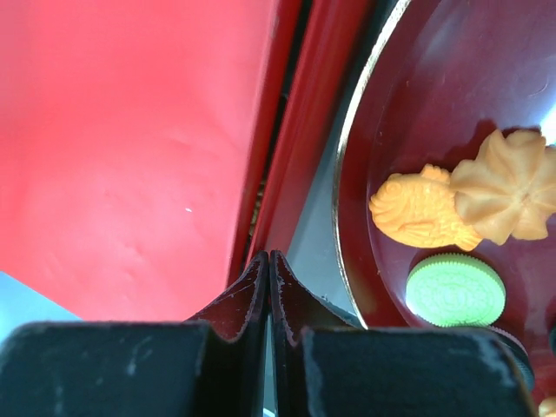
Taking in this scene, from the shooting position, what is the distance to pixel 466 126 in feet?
0.450

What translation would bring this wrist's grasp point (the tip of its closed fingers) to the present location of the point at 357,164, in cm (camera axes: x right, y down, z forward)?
(4.0, -4.1, 0.5)

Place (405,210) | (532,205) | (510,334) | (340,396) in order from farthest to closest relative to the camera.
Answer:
1. (510,334)
2. (405,210)
3. (532,205)
4. (340,396)

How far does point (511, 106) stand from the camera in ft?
0.420

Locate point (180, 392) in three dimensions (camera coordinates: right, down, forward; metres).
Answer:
(-0.009, 0.016, 0.030)

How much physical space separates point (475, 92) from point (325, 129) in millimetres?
61

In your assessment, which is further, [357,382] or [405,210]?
[405,210]

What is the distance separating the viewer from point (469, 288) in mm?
162

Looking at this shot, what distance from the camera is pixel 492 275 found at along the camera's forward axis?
0.511 feet

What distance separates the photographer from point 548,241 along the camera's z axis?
0.145 meters

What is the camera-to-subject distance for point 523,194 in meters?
0.123

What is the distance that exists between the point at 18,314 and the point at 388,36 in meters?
0.567

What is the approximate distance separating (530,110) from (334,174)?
7.6cm

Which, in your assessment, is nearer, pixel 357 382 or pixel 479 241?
pixel 357 382

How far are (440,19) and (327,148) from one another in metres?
0.071

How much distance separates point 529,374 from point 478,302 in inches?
1.52

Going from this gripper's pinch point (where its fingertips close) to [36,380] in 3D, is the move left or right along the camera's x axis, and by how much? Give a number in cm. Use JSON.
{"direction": "left", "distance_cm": 1.8}

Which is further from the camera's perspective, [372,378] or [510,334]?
[510,334]

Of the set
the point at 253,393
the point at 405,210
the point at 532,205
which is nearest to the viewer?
the point at 253,393

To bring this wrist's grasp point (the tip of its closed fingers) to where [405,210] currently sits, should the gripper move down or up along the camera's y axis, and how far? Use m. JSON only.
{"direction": "up", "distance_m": 0.020}

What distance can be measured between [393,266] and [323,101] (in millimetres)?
98

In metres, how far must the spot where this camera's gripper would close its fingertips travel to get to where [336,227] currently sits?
0.035

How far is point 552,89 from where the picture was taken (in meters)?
0.121

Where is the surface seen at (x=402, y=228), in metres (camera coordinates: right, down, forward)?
(0.055, 0.008, 0.149)

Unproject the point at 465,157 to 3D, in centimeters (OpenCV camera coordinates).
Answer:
(7.9, -2.3, 14.3)

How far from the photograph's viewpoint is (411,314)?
19.2cm

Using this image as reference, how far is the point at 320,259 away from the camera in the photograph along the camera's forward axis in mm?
208
